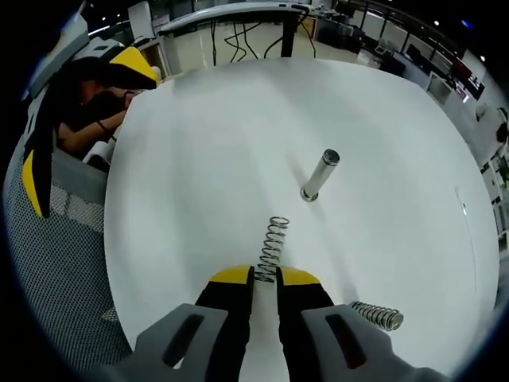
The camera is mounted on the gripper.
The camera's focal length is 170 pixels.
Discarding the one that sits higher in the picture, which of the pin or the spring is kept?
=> The spring.
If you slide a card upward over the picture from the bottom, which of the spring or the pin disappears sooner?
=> The spring.
